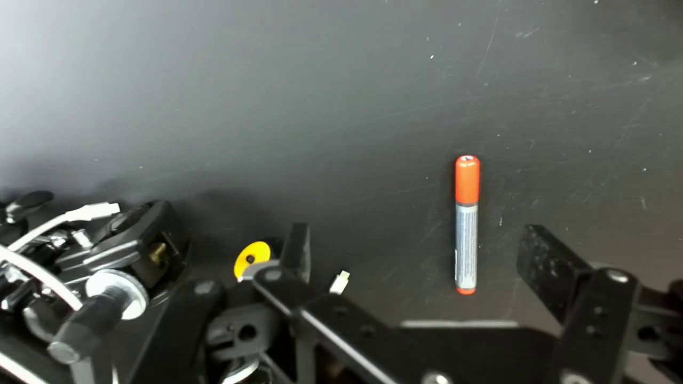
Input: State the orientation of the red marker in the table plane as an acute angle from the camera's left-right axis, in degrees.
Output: about 83 degrees
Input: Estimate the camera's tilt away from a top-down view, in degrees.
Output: about 23 degrees
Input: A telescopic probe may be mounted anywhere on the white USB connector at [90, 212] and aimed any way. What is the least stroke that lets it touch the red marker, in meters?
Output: about 0.270 m
